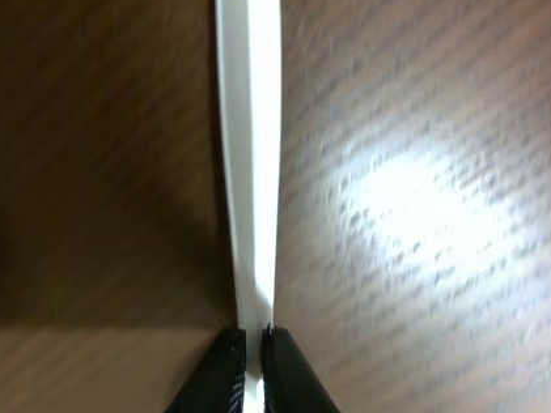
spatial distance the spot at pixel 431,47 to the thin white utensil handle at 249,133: 3.8 cm
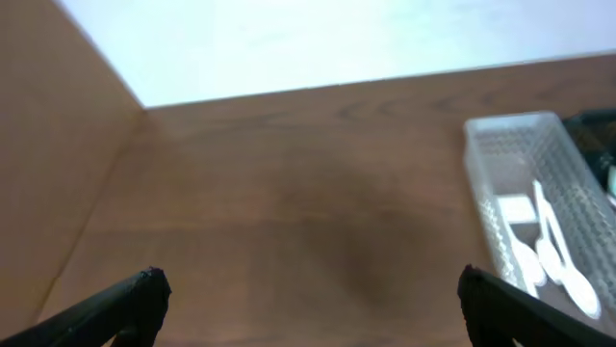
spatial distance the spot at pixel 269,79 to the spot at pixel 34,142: 46.3 cm
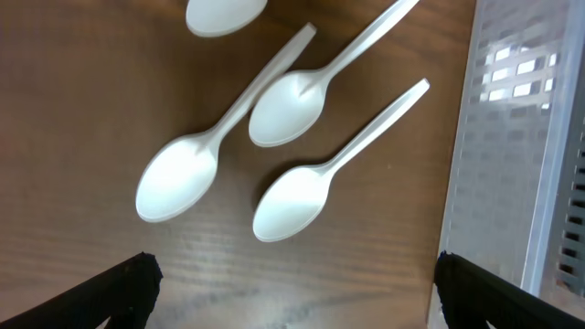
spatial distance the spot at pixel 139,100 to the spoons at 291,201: 11.9 cm
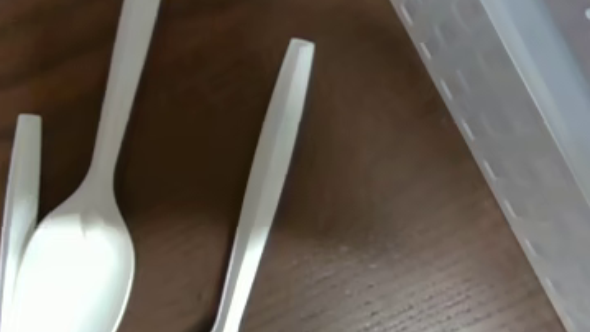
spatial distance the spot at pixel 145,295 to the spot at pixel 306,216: 6.1 cm
